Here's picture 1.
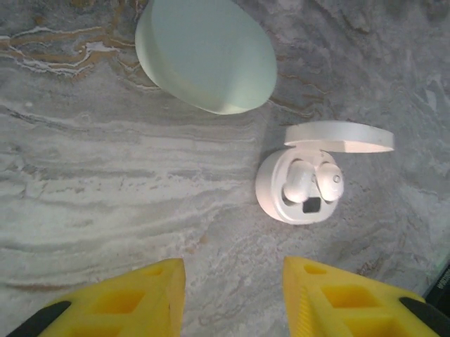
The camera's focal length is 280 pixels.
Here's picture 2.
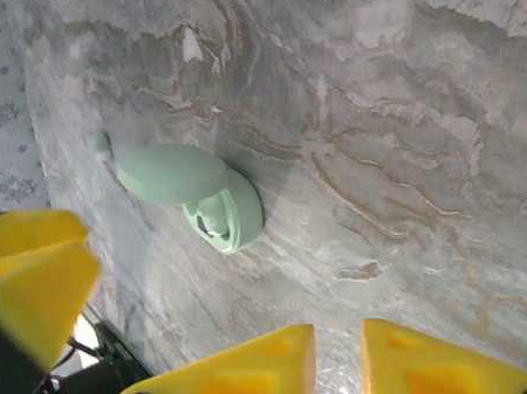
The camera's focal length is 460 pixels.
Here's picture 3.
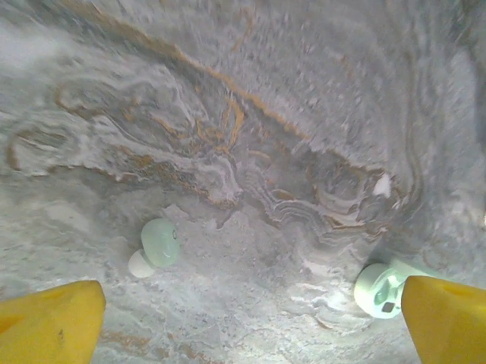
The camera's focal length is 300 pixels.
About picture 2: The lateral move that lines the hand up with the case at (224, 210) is 0.051 metres to the left.
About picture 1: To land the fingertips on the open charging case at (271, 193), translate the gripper 0.019 metres to the right, 0.003 metres up and 0.047 metres forward.
